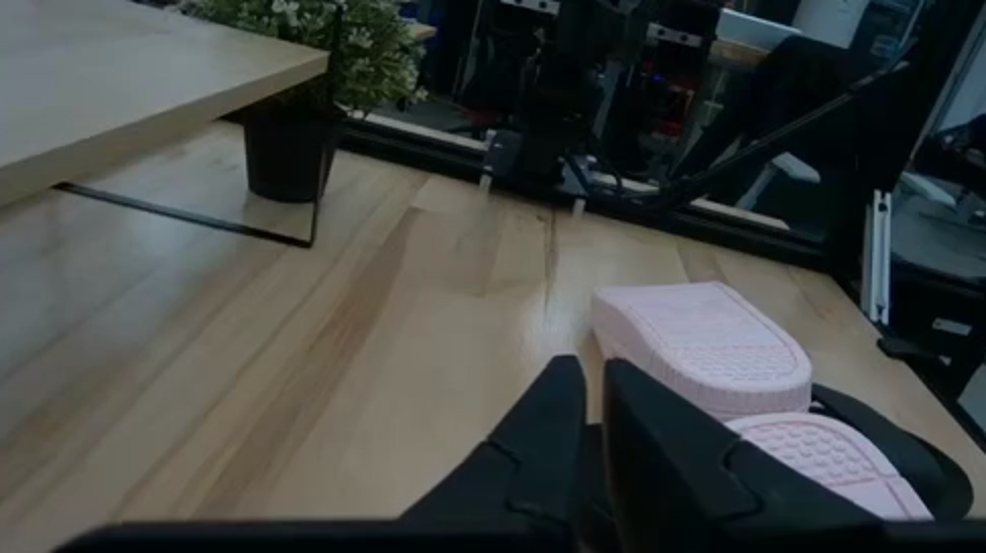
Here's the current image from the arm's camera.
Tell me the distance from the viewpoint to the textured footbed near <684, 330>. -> 35.9 cm
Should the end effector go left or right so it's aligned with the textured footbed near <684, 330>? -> right
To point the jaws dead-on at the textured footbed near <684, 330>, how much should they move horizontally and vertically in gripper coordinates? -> right 7.2 cm and down 9.2 cm
